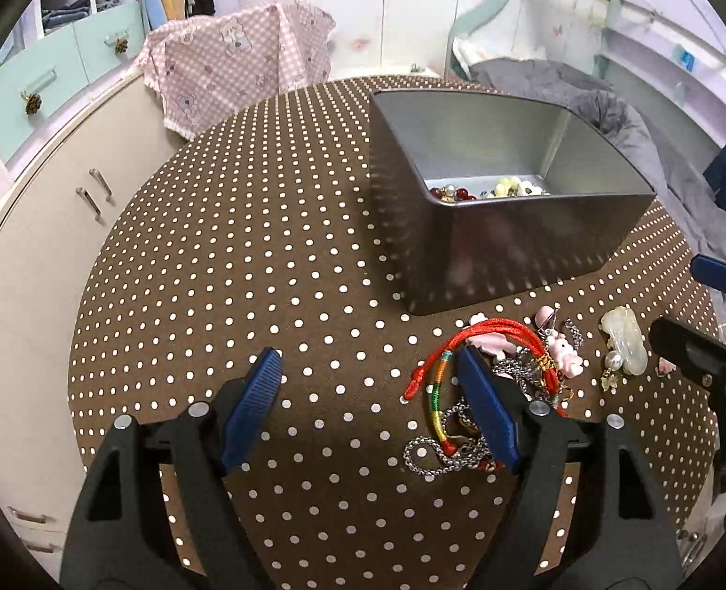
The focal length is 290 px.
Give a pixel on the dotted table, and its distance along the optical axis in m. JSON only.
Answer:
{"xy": [255, 248], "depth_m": 0.156}

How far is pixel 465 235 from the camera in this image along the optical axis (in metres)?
0.088

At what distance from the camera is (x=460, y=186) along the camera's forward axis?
17.7 cm

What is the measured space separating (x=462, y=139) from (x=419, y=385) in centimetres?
14.4

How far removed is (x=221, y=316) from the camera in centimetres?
13.4

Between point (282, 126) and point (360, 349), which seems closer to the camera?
point (360, 349)

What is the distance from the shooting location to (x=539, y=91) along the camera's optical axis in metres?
0.819

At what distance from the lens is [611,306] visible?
0.130 m

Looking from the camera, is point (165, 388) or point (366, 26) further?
point (366, 26)

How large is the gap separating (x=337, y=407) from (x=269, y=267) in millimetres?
81

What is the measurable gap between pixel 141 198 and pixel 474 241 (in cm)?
26.2

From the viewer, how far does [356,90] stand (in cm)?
27.4

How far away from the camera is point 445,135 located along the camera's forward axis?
0.151 m

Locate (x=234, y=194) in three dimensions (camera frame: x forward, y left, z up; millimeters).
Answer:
(181, 91, 69)

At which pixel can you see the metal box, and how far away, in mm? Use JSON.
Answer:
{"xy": [523, 248], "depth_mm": 102}

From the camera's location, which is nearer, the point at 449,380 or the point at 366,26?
the point at 449,380

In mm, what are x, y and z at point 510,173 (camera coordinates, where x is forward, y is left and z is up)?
(182, -110, 89)

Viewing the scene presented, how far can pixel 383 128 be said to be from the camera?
107 millimetres

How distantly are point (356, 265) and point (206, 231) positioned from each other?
0.332 ft
